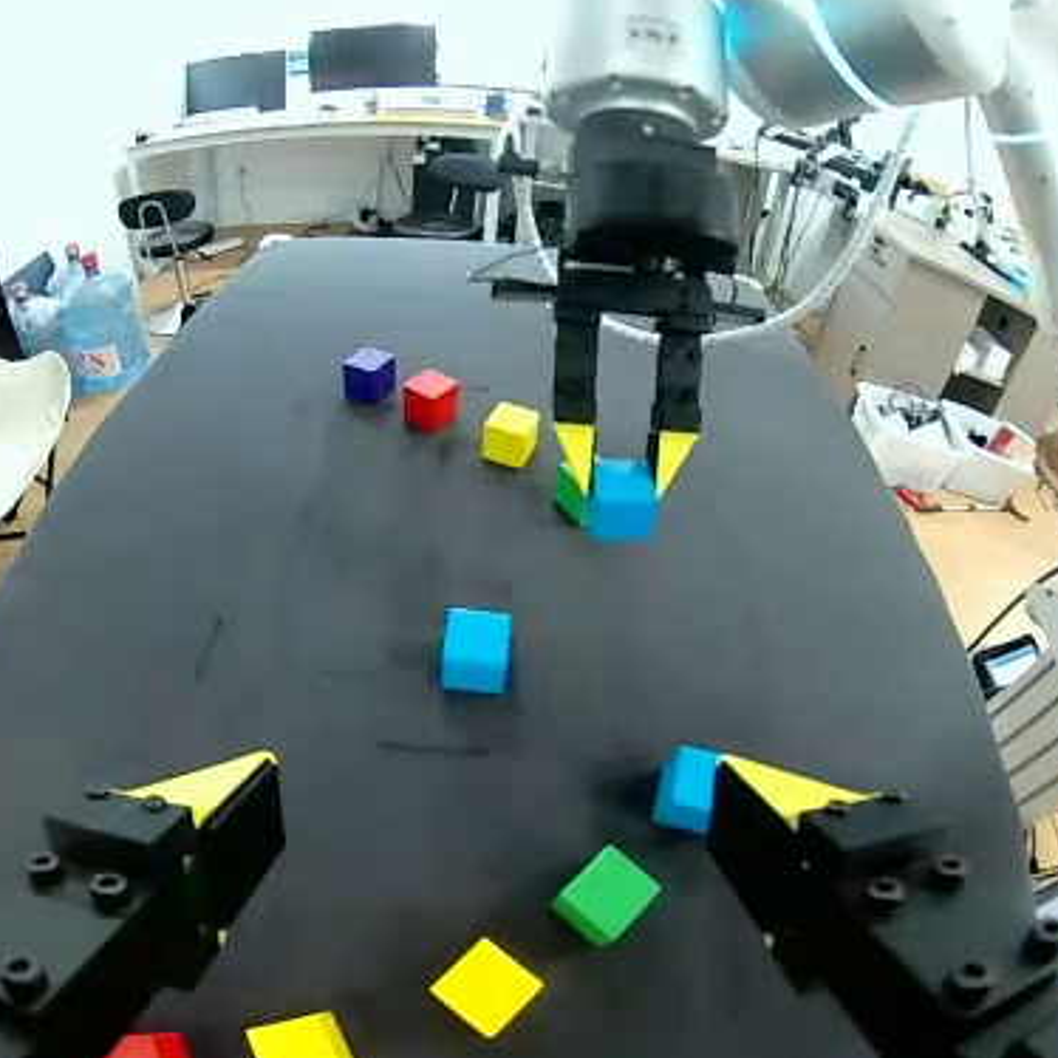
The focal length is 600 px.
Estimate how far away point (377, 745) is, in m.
0.273
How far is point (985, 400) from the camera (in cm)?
170.8
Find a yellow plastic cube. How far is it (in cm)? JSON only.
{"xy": [513, 428], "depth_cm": 39.4}
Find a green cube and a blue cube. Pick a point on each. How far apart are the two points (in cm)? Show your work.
Green cube: at (609, 895), depth ≈ 20.5 cm
Blue cube: at (476, 646), depth ≈ 28.1 cm
Offset across the image ≈ 10.6 cm
Depth offset = 28.1 - 20.5 = 7.6 cm
Distance = √(offset across the image² + depth offset²) = √(10.6² + 7.6²) = 13.0 cm
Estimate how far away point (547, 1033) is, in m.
0.185
